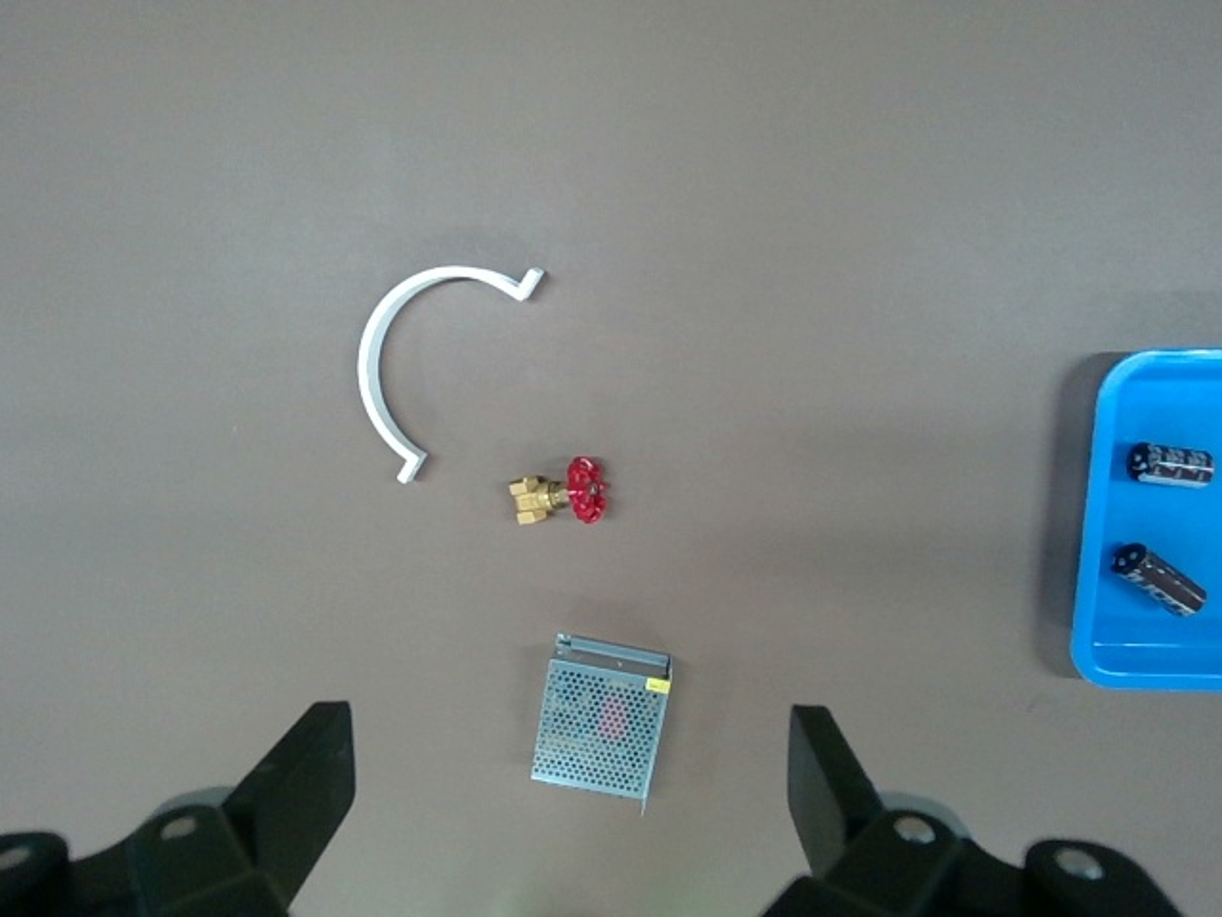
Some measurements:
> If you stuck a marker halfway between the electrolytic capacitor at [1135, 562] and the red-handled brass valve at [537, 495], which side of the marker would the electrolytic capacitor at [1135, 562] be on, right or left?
right
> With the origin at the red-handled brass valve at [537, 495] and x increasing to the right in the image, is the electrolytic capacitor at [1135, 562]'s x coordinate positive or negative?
positive
